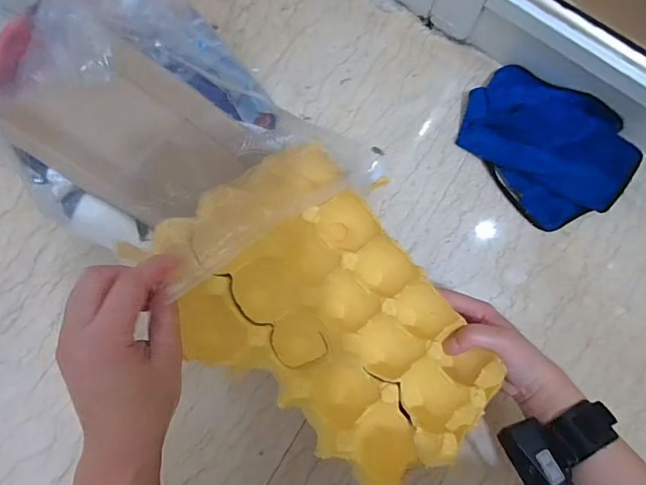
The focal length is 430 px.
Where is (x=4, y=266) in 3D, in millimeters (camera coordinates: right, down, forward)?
(-356, 27, 497)

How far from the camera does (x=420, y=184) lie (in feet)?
1.66

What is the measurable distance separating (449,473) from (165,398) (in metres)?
0.36

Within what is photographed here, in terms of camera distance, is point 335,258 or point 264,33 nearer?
point 335,258

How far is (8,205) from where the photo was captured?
1.655 feet

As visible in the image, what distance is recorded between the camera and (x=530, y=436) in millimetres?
341

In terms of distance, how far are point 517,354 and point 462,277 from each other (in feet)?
0.48

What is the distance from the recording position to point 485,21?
0.49 m

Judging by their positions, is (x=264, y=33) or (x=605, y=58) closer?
(x=605, y=58)

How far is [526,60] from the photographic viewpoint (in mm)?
494

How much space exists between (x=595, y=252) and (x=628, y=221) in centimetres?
5.9

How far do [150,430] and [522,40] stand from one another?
1.738ft

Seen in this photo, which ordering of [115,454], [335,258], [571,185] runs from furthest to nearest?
[571,185] > [335,258] > [115,454]

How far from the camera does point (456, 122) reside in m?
0.51

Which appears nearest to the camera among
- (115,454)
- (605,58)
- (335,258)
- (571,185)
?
(115,454)

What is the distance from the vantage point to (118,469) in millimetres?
261

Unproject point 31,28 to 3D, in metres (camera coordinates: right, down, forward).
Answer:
(-0.243, -0.179, 0.370)

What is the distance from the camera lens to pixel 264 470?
48.1 cm

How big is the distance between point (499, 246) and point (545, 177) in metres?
0.10

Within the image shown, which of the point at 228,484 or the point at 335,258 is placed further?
the point at 228,484

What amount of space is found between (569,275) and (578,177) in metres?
0.12

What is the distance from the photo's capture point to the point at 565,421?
1.150 feet

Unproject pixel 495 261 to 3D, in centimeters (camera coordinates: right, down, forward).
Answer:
(20.5, 2.2, 49.4)
